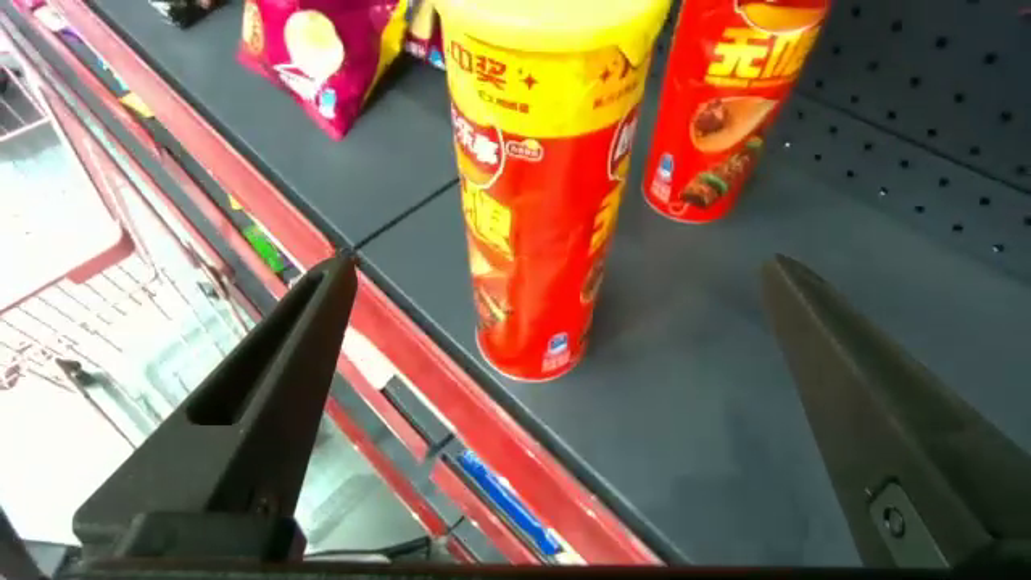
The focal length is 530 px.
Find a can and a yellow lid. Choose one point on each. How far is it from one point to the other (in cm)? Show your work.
Can: at (743, 39), depth ≈ 26.6 cm
Yellow lid: at (524, 24), depth ≈ 13.1 cm
Gap across the image ≈ 12.9 cm
Depth gap = 26.6 - 13.1 = 13.5 cm
Distance = √(gap across the image² + depth gap²) = √(12.9² + 13.5²) = 18.7 cm
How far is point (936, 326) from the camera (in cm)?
32.1
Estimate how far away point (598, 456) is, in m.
0.28
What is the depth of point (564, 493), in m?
0.28
